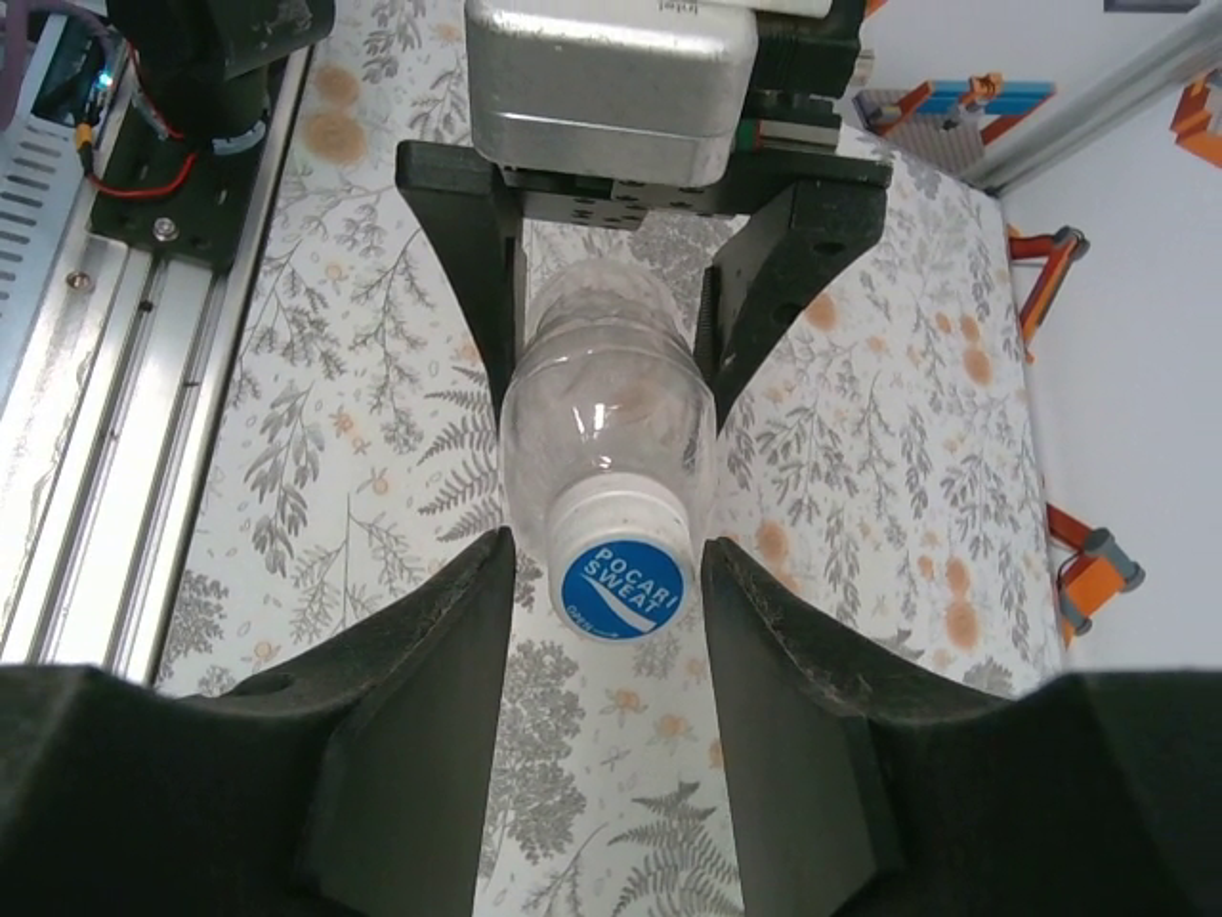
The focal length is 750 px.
**When carrying the bottle at x=608, y=421 past obstacles, does the arm need more clearance than with the cap at x=621, y=572?**
yes

**Along a one-metre shelf, which could you line up fewer of, end to end: the cap at x=621, y=572 or the bottle at x=608, y=421?**
the bottle

